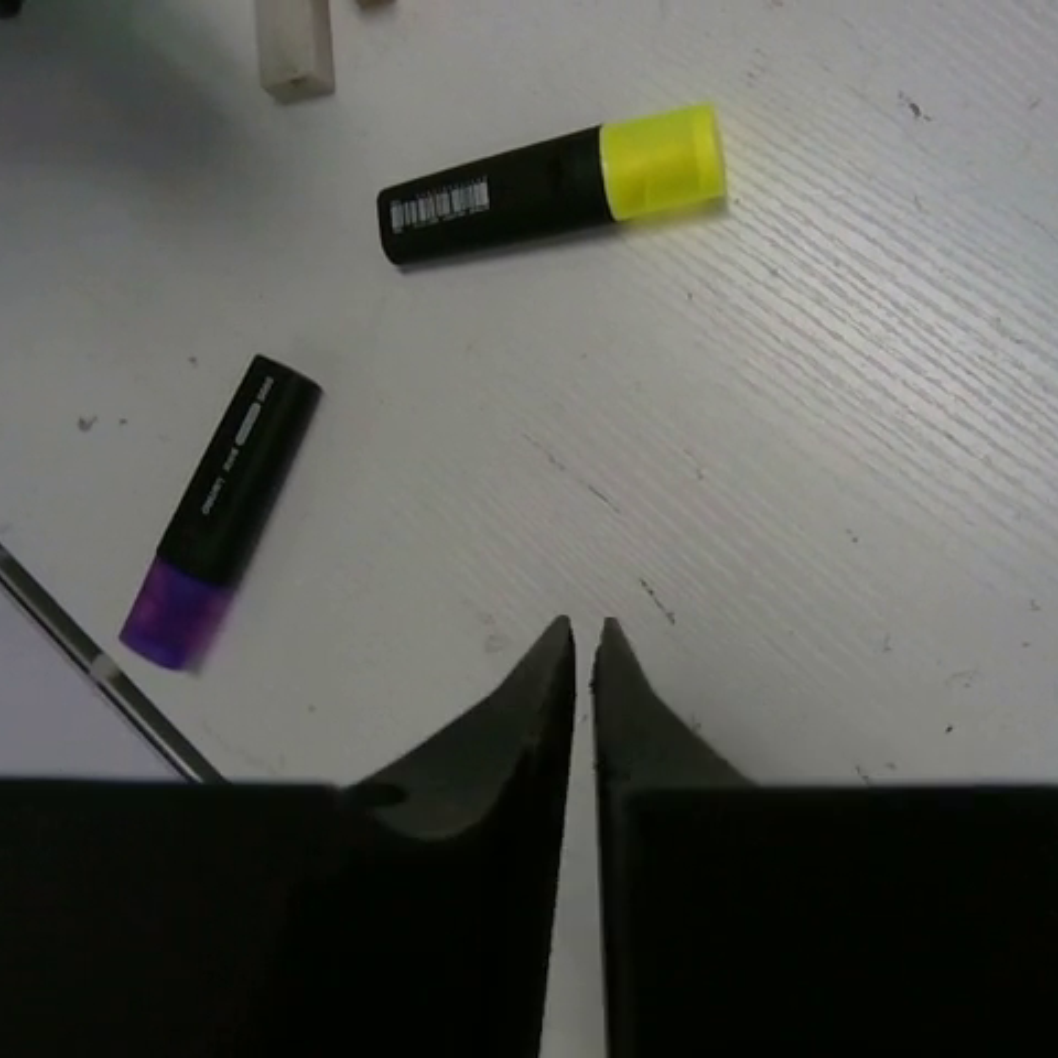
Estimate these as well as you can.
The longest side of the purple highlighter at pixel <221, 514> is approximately 0.105 meters.
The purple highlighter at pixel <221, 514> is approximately 0.026 meters in width.
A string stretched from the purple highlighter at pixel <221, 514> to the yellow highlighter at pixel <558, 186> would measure 0.145 meters.
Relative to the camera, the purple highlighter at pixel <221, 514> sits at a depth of 0.272 meters.
